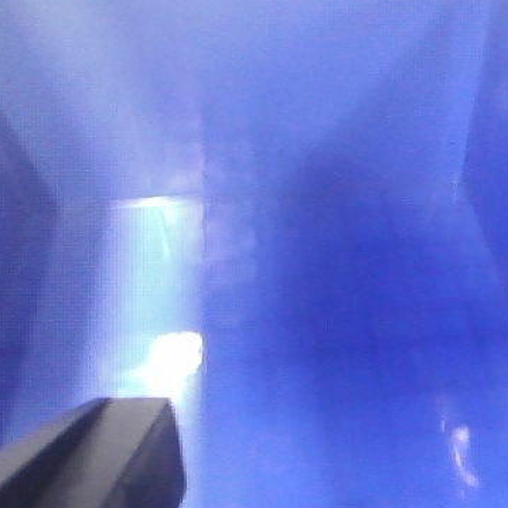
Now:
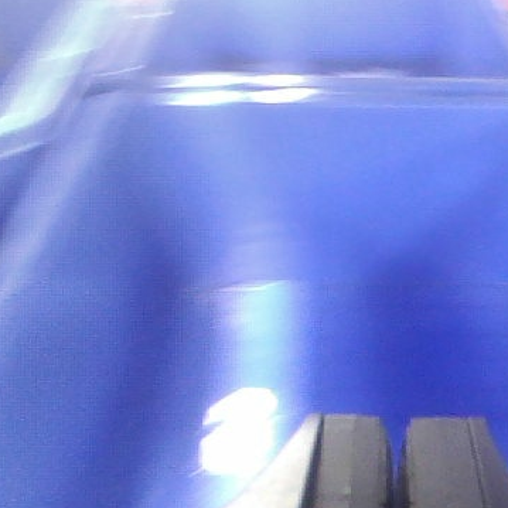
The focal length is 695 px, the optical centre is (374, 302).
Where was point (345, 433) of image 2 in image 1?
moved
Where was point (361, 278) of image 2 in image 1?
[273, 186]
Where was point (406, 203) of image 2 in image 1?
[317, 86]
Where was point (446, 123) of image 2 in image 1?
out of view
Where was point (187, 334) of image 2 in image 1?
[58, 272]
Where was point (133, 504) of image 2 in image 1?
out of view
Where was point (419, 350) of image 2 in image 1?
[347, 268]
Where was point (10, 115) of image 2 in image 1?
out of view
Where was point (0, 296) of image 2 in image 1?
out of view
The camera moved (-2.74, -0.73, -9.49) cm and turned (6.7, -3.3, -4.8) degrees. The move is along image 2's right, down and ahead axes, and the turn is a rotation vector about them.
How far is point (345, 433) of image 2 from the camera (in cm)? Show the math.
Same point in image 1: it moved, so can't triangulate
Depth ≈ 11.5 cm
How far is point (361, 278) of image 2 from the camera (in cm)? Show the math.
Same point in image 1: (273, 186)
Lens distortion: small
Without the rotation = (273, 186) rotated by (-6.7, 3.3, 4.8) degrees = (321, 263)
Parallax in x = 321 − 361 = -40 px
Pixels from centre = 321 − 374 = -53 px
Depth = (focal length × move right − pixels from centre × move ahead) ÷ parallax = (695 × (-2.74) − (-53) × (-9.49)) ÷ (-40) = (-1904.3 − 502.97) ÷ (-40) = -2407.27 ÷ (-40) = 60.2 cm
